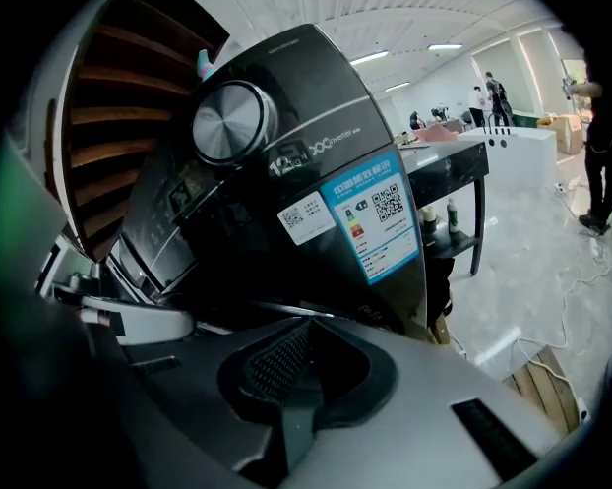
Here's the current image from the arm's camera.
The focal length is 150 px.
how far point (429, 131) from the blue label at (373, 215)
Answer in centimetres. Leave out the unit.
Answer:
296.0
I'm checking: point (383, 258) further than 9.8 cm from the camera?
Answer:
yes
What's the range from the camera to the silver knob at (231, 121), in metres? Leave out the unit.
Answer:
0.077
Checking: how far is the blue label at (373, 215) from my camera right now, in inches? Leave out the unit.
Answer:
4.6
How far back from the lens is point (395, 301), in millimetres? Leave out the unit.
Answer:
168
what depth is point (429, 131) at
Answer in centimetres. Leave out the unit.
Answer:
156.8
